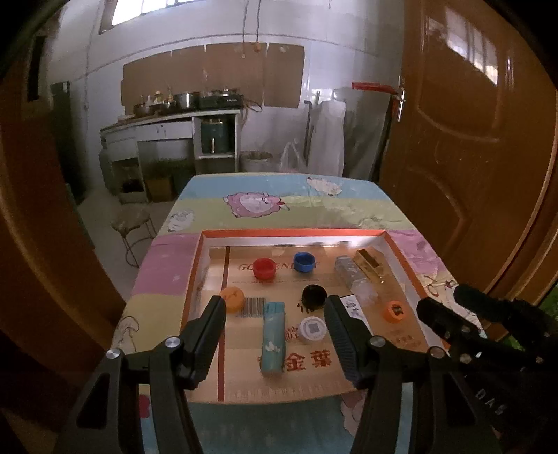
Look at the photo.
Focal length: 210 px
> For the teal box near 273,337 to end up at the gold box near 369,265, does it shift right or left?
right
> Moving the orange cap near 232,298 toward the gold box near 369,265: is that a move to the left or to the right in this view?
right
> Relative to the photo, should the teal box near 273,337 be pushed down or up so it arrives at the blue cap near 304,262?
up
